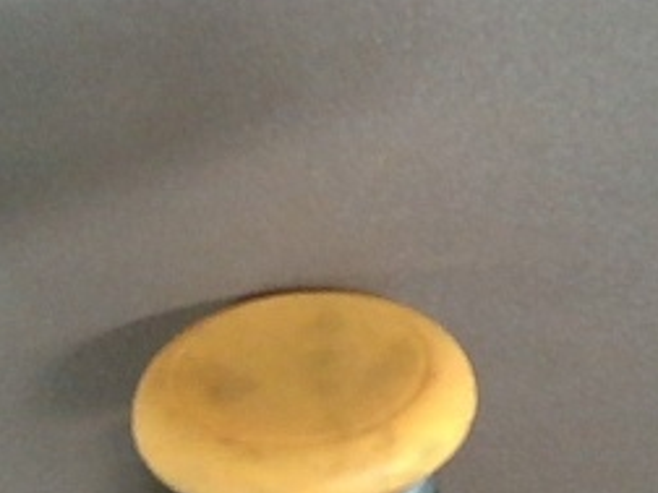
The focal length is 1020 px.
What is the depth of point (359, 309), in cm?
12.3
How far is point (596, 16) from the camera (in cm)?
11.5
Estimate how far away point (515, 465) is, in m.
0.15
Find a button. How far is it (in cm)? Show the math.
Position in the image: (304, 397)
Opposite edges: (131, 408), (476, 408)
Size in the image = 476 - 131 = 345 px
Real size ~ 3.9 cm
Distance = focal length * real size / size in the image = 1020 * 3.9 / 345 = 11.5 cm
